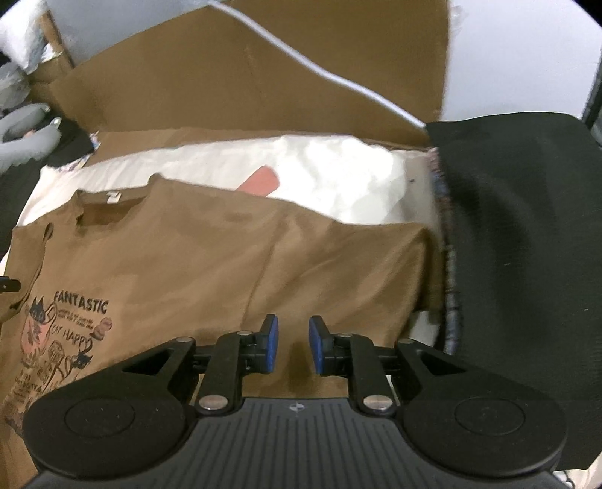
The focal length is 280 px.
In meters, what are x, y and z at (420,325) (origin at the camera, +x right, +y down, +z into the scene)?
(0.096, 0.054, 0.205)

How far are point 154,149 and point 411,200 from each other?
455 mm

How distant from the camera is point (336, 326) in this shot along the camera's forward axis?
19.2 cm

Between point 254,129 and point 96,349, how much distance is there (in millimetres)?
383

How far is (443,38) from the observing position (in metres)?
0.189

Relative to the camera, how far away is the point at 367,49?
0.767 feet

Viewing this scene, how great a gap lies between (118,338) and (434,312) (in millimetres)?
296

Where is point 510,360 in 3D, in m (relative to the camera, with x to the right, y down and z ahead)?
(0.113, 0.055, 0.112)

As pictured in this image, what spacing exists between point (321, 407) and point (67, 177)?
675mm

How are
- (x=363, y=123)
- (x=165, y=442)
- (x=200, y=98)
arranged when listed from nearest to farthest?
1. (x=165, y=442)
2. (x=363, y=123)
3. (x=200, y=98)

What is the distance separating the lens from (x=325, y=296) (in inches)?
8.23

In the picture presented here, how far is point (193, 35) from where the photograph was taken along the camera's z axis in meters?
0.283

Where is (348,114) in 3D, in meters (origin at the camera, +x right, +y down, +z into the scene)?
(0.063, -0.186, 0.329)

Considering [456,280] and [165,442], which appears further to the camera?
[456,280]

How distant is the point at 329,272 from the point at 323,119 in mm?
241

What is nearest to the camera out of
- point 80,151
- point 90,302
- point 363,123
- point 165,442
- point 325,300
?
point 165,442

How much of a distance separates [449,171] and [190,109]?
0.442m

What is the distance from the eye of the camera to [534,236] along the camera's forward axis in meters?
0.126

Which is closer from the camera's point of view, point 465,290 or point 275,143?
point 465,290

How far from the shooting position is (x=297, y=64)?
0.930 feet

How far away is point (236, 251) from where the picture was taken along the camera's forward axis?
0.265 meters

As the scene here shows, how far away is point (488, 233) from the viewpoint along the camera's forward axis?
14.0 cm

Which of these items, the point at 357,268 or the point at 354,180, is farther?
the point at 354,180
